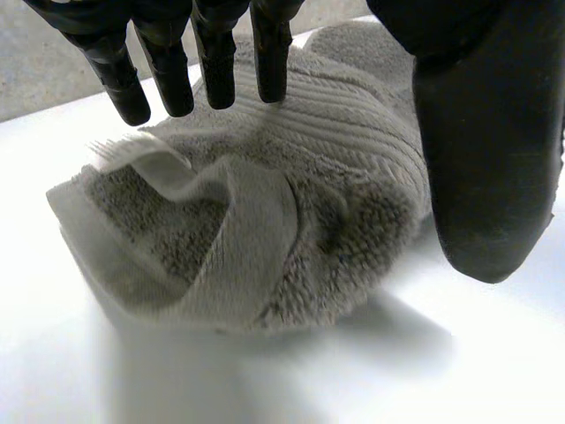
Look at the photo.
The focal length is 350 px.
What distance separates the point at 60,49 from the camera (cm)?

~54.7 cm.

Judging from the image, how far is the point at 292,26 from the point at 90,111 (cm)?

~50.0 cm.

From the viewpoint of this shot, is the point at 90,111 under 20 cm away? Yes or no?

No.

